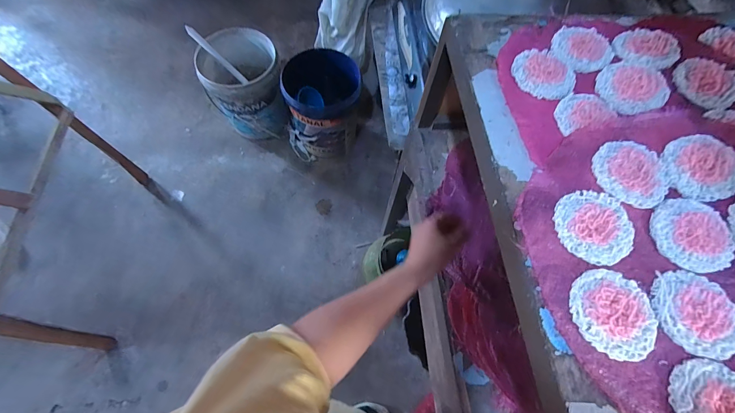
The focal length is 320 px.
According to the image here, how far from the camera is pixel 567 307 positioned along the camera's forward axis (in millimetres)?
304

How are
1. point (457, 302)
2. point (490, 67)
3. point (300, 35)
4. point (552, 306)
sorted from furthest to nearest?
point (300, 35), point (457, 302), point (490, 67), point (552, 306)

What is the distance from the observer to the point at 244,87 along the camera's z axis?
120.9cm

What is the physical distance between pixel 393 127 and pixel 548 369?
0.838m

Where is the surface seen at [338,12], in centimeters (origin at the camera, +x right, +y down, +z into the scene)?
(-11.0, -74.6, 122.2)

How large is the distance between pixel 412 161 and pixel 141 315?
1222mm

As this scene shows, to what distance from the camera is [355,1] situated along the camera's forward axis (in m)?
1.201

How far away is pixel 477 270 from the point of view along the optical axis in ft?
1.770

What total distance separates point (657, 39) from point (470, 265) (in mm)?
411

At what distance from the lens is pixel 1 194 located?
0.776 m

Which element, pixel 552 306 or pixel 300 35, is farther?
pixel 300 35

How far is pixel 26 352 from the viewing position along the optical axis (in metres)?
1.073

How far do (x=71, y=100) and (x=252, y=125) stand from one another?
942 millimetres

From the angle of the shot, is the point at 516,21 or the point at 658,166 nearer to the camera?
the point at 658,166

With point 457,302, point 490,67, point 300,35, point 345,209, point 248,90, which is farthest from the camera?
point 300,35

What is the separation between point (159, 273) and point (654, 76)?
1.507 meters

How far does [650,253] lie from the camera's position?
333 millimetres

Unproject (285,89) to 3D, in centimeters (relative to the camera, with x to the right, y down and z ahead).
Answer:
(-31.5, -45.2, 122.2)

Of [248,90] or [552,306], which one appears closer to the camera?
[552,306]

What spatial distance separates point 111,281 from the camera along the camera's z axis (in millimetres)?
1237

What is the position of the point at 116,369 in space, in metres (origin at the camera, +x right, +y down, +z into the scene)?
(-0.921, 0.599, 1.164)

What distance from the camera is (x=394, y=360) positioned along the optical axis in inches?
46.22

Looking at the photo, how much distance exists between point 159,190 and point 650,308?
1600mm
